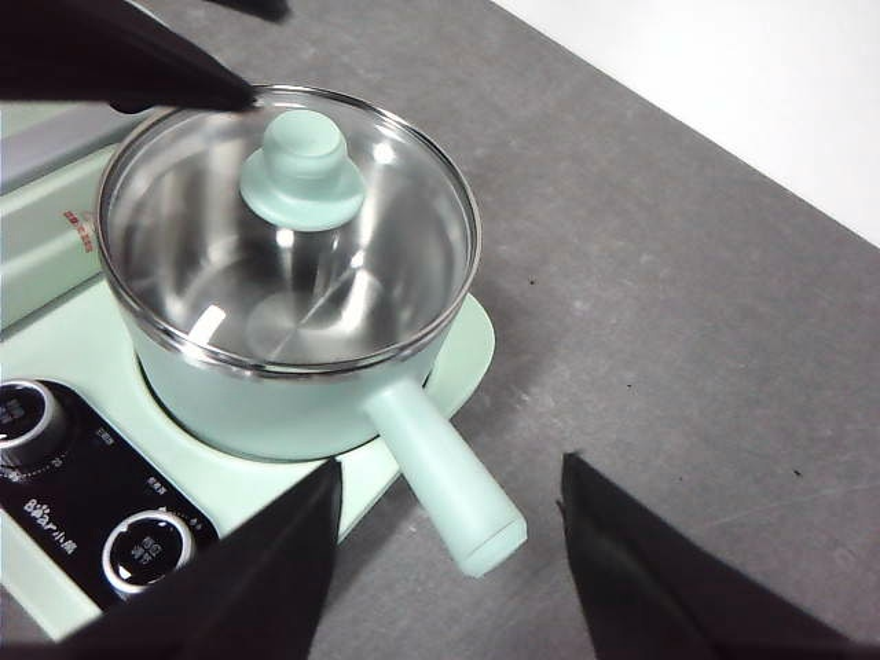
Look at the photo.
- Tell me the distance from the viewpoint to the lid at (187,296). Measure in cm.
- ~26.0 cm.
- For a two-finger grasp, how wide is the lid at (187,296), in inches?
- ~6.1 in.
